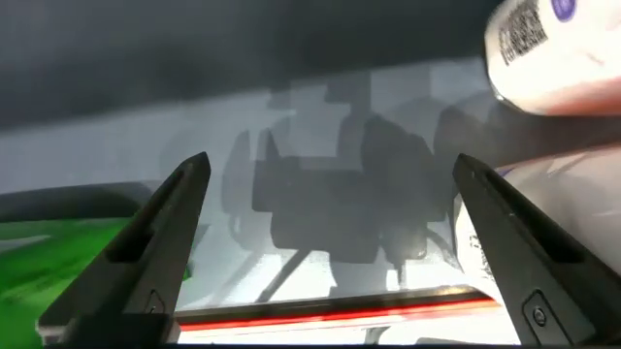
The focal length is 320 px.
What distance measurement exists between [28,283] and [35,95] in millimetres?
163

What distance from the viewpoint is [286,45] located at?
8.14 inches

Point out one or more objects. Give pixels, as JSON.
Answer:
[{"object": "white pack", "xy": [587, 206]}]

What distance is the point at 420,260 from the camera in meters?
0.18

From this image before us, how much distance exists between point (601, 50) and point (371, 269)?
14.0cm

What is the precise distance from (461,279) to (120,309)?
0.17 m

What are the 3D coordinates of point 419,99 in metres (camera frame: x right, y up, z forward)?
(0.066, 0.049, 0.195)

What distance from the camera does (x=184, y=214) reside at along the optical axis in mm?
105

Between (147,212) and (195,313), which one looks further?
(195,313)

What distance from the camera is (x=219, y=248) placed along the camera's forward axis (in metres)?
0.20

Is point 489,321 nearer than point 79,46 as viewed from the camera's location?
Yes

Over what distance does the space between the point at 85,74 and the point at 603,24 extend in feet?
0.91

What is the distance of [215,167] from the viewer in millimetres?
202

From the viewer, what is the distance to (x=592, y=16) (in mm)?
108

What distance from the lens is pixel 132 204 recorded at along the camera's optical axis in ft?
0.67

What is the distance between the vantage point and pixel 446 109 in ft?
0.64

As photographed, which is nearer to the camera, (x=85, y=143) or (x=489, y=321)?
(x=489, y=321)

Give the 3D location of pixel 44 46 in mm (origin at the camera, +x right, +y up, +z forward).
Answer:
(-188, 93, 223)
